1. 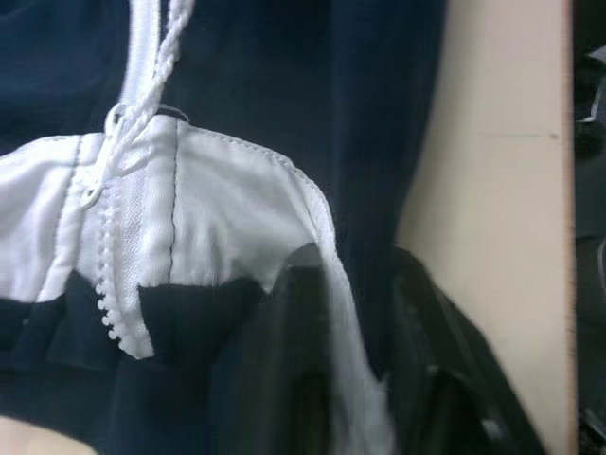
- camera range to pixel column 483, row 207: 97 mm.
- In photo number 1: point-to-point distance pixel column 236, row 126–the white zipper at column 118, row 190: 35 mm.
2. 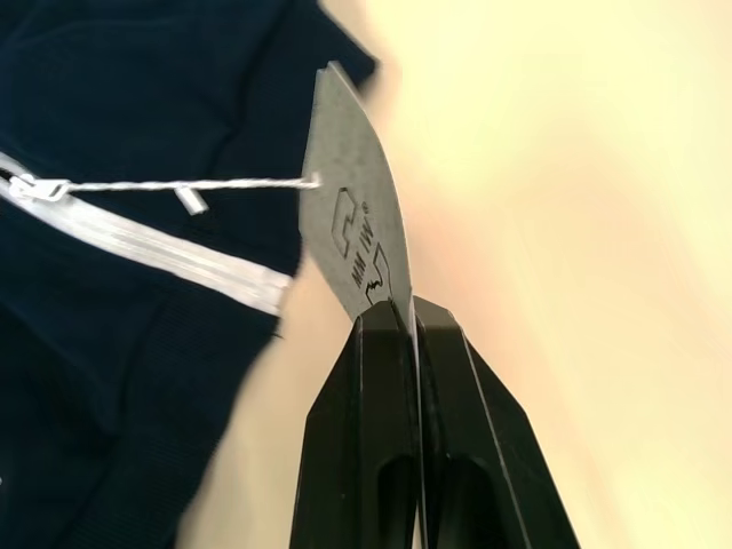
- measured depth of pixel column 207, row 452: 158 mm.
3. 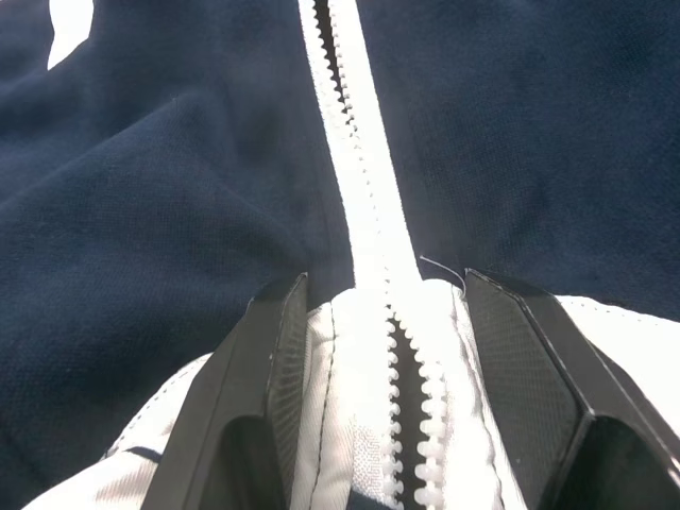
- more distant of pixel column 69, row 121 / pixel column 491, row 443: Pixel column 69, row 121.
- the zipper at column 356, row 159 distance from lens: 114 mm.
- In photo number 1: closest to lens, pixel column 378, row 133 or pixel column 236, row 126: Pixel column 378, row 133.
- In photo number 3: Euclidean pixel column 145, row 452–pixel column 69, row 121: 116 mm.
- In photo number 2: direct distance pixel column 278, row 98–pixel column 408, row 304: 121 mm.
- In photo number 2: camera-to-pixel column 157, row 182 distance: 174 mm.
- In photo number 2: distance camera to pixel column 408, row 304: 85 mm.
